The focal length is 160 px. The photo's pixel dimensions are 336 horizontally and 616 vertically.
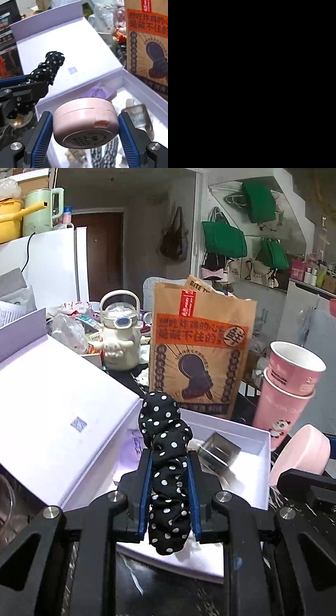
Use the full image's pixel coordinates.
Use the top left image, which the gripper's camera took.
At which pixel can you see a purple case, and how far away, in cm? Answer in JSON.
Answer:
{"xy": [101, 93], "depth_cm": 31.3}

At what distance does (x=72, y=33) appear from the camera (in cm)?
42.7

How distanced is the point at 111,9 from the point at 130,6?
0.491 m

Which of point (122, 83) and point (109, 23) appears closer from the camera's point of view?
point (122, 83)

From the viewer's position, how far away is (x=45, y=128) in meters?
0.098

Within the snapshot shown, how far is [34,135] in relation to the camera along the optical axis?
3.44 inches

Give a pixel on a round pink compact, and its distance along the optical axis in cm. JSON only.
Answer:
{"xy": [84, 122], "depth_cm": 9.6}

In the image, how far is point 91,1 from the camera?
618 mm

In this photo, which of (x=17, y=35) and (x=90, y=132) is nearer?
(x=90, y=132)

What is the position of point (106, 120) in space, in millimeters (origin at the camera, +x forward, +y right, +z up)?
(98, 14, -23)

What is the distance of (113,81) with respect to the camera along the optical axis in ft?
1.226

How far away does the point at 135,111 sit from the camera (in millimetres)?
241

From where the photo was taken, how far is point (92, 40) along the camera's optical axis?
409mm

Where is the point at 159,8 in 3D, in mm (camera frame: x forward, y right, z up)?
(221, 127, 125)

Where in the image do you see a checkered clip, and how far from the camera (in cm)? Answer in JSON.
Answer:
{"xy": [104, 157], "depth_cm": 23.4}

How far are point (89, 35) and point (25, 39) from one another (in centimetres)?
18.8

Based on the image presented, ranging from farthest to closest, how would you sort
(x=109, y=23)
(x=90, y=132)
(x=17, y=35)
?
(x=109, y=23) → (x=17, y=35) → (x=90, y=132)

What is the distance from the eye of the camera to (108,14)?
495 millimetres

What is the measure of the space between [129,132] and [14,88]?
0.113 m

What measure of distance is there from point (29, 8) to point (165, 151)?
0.907 meters
